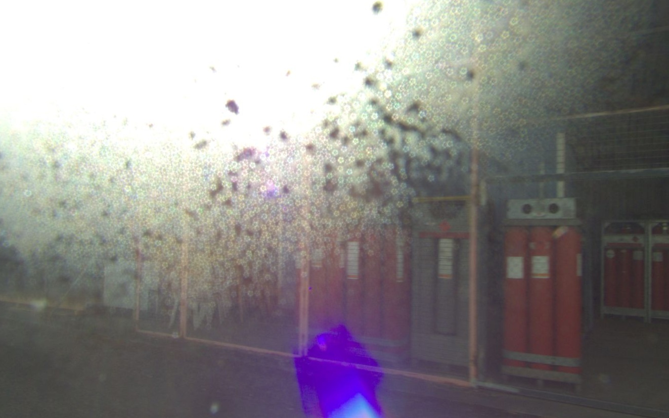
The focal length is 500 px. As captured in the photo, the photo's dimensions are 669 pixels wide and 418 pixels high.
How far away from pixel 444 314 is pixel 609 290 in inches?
243

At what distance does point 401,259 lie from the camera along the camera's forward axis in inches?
222

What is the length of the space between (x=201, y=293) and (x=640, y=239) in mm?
8280

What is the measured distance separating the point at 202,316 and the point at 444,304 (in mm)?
4138

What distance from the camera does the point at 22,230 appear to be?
47.3ft

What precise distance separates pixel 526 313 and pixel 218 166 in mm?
16825

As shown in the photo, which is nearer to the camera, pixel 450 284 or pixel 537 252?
pixel 537 252

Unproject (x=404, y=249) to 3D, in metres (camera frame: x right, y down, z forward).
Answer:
(0.77, 0.44, 5.66)

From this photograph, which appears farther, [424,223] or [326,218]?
[326,218]

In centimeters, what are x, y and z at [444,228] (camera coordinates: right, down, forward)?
(120, 21, 561)

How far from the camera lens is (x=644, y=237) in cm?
999

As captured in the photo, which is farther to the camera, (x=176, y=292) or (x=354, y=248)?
(x=176, y=292)

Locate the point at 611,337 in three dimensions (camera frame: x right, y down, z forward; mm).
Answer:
(4380, 1981, 8271)

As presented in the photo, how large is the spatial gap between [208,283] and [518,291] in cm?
493

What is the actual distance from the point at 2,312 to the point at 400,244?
7.68 meters

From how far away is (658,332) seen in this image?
29.2 feet

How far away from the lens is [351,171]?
306 inches

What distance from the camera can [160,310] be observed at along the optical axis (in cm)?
799

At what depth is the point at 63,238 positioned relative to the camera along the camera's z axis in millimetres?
15404

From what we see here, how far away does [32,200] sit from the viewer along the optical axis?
20.7 m

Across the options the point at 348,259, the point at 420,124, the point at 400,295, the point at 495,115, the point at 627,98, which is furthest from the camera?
the point at 420,124

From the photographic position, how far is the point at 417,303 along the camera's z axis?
567 centimetres

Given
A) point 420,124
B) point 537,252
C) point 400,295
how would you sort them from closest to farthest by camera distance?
1. point 537,252
2. point 400,295
3. point 420,124
